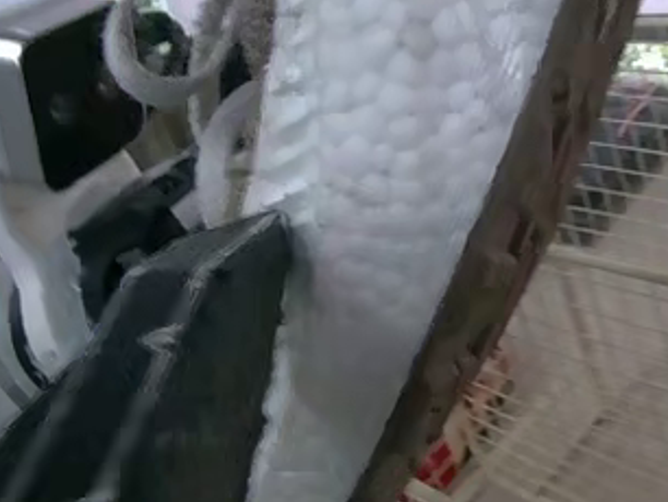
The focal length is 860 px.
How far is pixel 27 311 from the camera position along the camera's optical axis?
0.723 ft

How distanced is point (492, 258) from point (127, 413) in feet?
0.148

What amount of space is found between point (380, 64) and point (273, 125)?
0.016 metres

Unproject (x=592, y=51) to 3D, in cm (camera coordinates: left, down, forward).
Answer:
(-2.7, -2.1, 8.6)

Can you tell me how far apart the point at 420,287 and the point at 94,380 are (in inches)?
1.50

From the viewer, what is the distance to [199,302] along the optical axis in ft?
0.251

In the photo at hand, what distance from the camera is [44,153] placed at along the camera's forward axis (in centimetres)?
20.4

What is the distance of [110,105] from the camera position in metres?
0.216

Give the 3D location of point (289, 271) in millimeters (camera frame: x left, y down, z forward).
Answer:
(5, 2, 101)

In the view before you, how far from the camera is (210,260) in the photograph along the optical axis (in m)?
0.082

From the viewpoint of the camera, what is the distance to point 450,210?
91mm

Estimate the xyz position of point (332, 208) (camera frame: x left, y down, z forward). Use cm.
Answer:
(0.0, -0.5, 9.6)

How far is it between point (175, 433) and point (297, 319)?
1.30 inches

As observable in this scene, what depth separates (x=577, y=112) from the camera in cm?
9.0

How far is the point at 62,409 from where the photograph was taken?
69mm

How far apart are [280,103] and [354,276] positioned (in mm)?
21

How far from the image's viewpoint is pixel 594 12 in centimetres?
8.3
